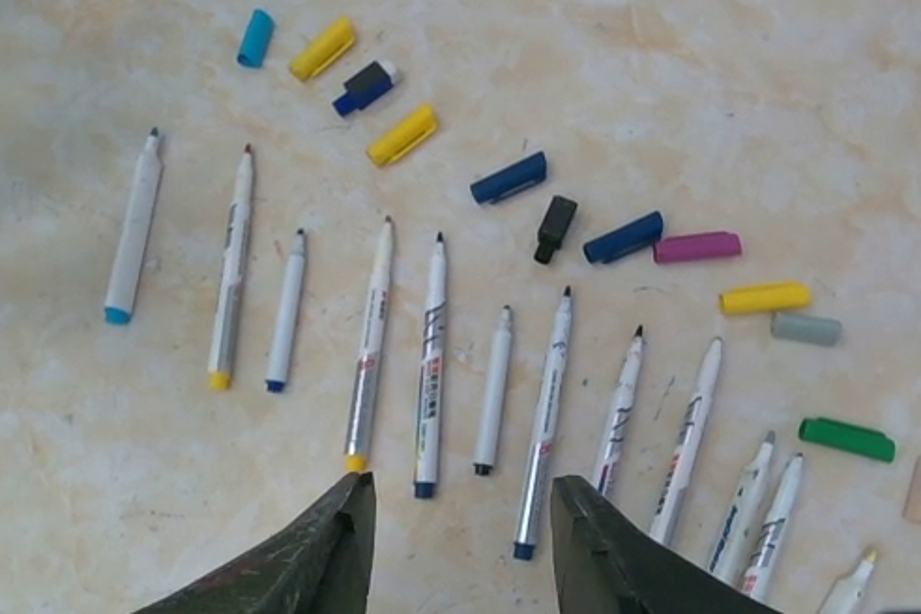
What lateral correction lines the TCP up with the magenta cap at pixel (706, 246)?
11.5 centimetres to the right to line up with the magenta cap at pixel (706, 246).
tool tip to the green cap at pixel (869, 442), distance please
About 26.4 centimetres from the green cap at pixel (869, 442).
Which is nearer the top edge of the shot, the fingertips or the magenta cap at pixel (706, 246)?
The magenta cap at pixel (706, 246) is nearer the top of the shot than the fingertips.
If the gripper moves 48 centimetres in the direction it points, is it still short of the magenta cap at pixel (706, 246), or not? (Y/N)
N
